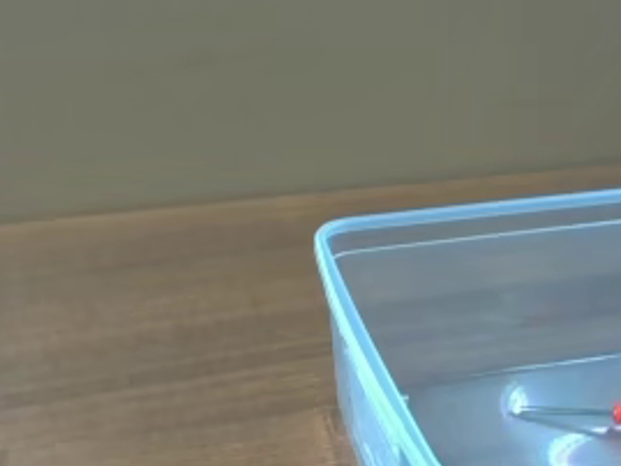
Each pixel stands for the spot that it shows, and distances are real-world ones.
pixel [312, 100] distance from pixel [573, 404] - 32.6 cm
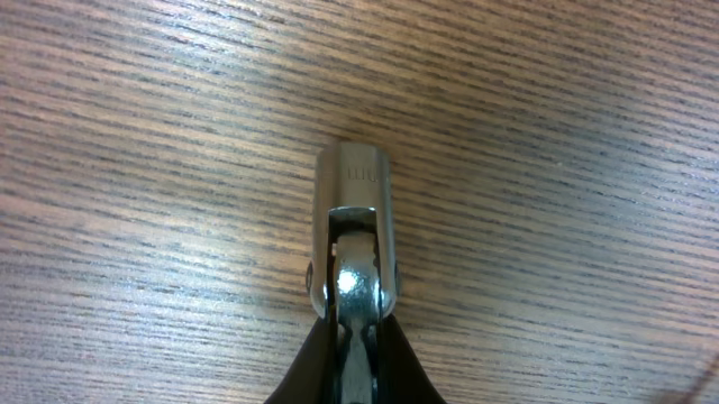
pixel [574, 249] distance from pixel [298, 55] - 8.6 cm
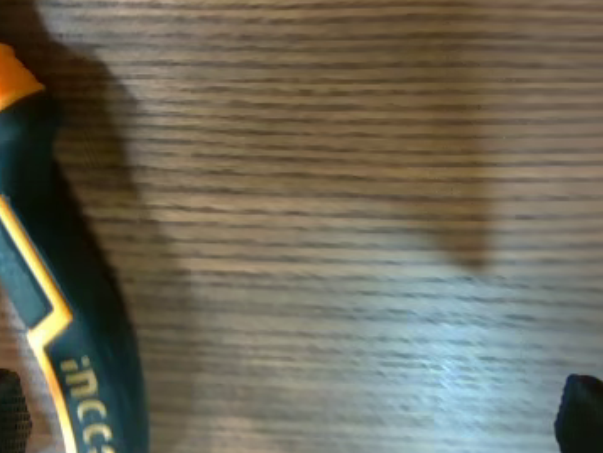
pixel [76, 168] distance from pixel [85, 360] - 3.7 cm
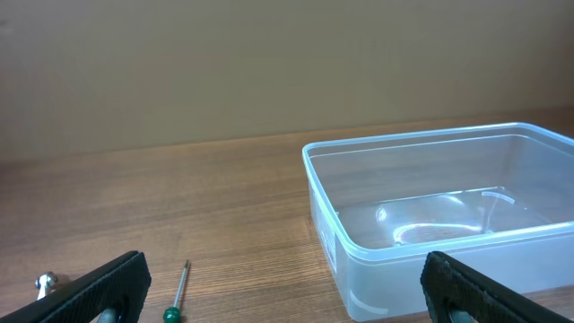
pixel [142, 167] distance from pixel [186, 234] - 22.4 cm
